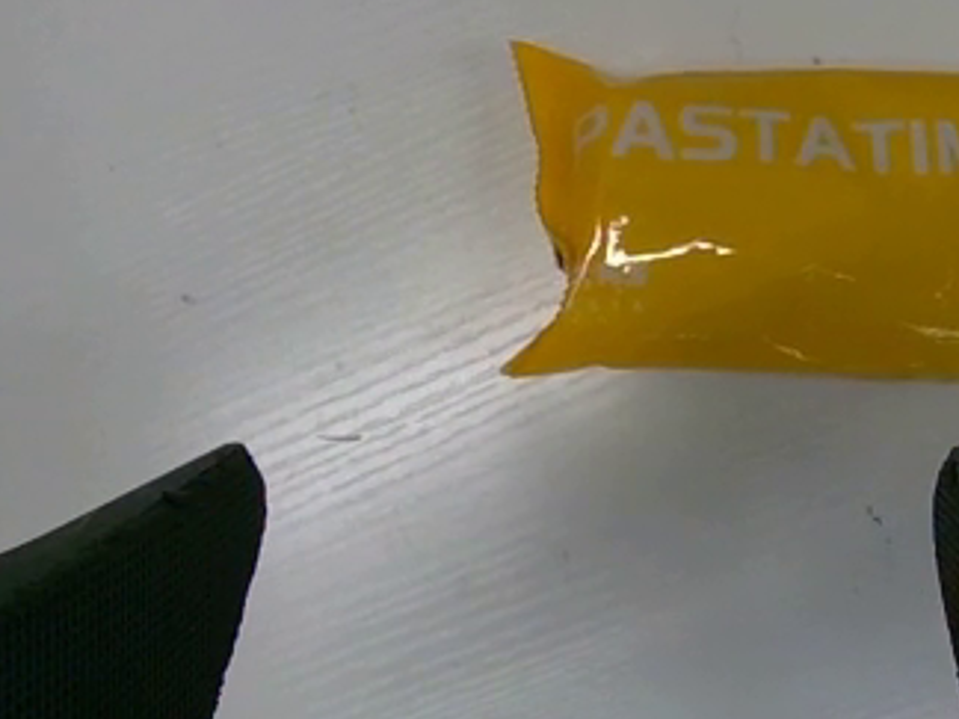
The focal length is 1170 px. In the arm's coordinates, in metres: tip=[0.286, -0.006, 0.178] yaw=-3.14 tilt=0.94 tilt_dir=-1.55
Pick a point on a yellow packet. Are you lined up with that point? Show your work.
Yellow packet: at (744, 220)
Where the gripper would land if lowered straight down: (631, 433)
Gap right in the picture ≈ 0.028 m
Gap up in the picture ≈ 0.052 m
Picture right, in the arm's axes = (cos(yaw), sin(yaw)) = (cos(-3.14), sin(-3.14)) = (-1.000, -0.002)
Picture up, in the arm's axes = (-sin(yaw), cos(yaw)) = (0.002, -1.000)
Move = gap right × picture right + gap up × picture up = 0.028 × (-1.000, -0.002) + 0.052 × (0.002, -1.000) = (-0.028, -0.052) m
New position = tip + move = (0.286, -0.006) + (-0.028, -0.052) = (0.258, -0.058) m
Length of the move = √((-0.028)² + (-0.052)²) = 0.059 m
Lined up (within 0.02 m)? 0.059 ≥ 0.02, so no
